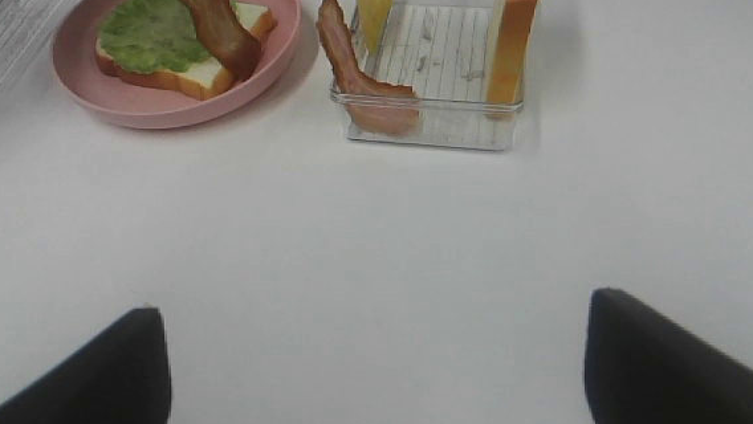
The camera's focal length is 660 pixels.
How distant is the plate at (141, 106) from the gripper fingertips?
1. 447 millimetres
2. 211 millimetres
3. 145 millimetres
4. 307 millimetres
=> 1
